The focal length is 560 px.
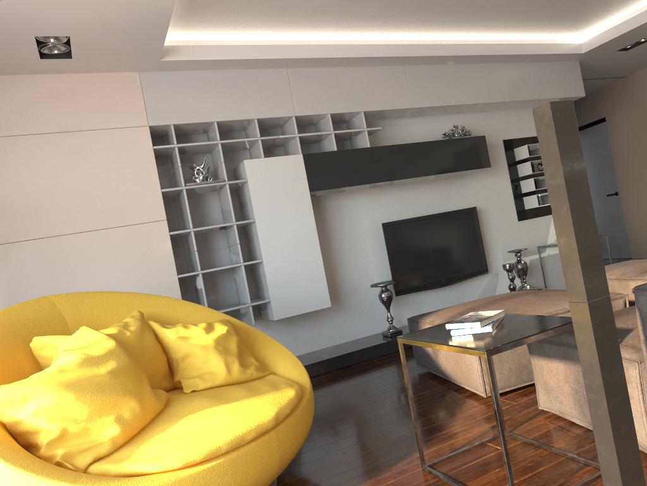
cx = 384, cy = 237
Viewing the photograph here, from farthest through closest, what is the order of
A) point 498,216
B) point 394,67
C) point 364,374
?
point 498,216 → point 394,67 → point 364,374

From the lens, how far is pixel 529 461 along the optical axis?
7.22ft

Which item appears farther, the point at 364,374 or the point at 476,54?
the point at 476,54

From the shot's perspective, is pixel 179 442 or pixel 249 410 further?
pixel 249 410

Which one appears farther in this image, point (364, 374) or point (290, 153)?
point (290, 153)

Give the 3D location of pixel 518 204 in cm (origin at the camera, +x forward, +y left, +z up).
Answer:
(608, -146, 36)

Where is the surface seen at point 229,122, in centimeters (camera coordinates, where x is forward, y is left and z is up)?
(440, 123, 91)

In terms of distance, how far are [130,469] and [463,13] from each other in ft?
13.6

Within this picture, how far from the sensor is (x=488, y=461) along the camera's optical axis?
2.27 metres

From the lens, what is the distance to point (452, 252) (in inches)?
216

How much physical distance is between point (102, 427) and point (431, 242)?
12.4ft

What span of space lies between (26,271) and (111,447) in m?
2.27

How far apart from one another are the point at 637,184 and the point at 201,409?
23.2ft

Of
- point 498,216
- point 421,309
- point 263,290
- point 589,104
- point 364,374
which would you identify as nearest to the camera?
point 364,374

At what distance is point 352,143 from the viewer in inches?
202

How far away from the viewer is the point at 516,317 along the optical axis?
7.33 feet

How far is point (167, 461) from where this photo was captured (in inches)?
72.9

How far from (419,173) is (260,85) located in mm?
1586

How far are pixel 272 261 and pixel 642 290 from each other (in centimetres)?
309

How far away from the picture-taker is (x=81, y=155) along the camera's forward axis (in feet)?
12.6

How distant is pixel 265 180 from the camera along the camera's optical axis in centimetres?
443

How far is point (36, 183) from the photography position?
12.2 feet

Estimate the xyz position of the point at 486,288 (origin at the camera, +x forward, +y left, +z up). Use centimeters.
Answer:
(580, -106, -54)
